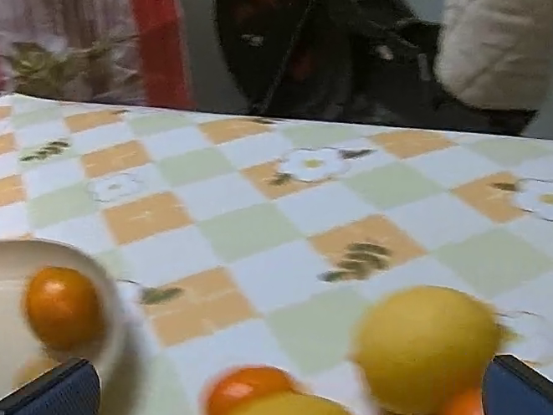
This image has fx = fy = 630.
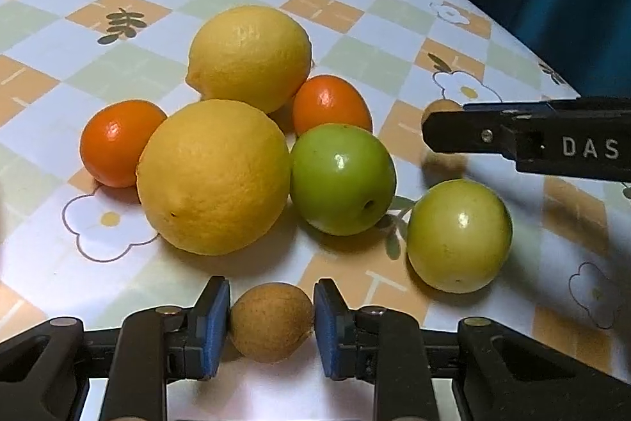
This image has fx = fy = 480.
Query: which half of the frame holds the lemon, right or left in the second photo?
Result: left
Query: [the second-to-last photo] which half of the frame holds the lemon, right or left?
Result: right
